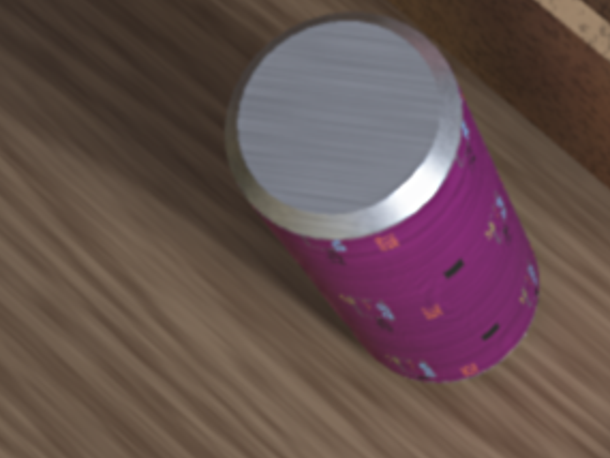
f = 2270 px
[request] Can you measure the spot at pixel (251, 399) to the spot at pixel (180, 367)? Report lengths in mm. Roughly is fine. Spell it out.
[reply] Twenty-three millimetres
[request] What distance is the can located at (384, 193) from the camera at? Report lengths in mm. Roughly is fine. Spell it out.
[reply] Four hundred eighty-six millimetres
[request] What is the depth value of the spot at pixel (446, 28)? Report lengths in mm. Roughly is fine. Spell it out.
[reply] Six hundred fifteen millimetres
